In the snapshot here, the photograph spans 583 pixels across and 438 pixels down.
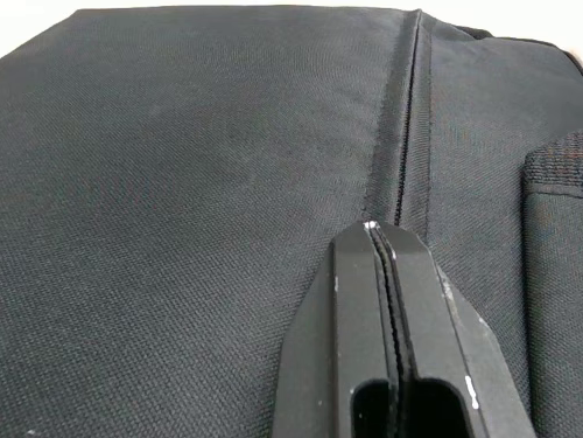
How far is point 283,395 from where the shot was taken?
0.06 m

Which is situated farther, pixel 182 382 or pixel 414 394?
pixel 182 382

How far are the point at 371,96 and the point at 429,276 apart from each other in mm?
90

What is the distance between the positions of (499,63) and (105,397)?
0.17 m

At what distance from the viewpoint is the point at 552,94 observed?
0.524ft

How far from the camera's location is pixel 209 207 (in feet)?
0.37

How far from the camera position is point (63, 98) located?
159 mm

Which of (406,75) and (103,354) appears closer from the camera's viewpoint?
(103,354)

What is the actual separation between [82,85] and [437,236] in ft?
0.44

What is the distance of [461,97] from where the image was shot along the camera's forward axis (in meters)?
0.15

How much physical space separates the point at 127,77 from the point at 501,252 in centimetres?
13.6

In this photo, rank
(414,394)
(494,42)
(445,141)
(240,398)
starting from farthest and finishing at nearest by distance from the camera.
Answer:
(494,42) > (445,141) > (240,398) > (414,394)

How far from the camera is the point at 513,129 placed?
0.14 meters

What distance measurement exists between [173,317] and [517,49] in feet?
0.58

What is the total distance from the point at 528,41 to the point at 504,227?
0.13 m

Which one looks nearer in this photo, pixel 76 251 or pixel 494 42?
pixel 76 251

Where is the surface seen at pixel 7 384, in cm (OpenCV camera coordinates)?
(-4.9, 2.9, 8.5)

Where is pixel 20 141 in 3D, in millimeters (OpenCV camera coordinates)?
(-82, -23, 142)

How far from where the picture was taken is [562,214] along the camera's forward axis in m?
0.11

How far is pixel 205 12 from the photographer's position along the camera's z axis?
195 mm

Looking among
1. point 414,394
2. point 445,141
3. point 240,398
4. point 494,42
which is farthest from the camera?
point 494,42

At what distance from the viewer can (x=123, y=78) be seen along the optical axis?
16.5cm

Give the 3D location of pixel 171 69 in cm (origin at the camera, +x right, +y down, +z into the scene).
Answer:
(-4.3, -5.4, 16.6)
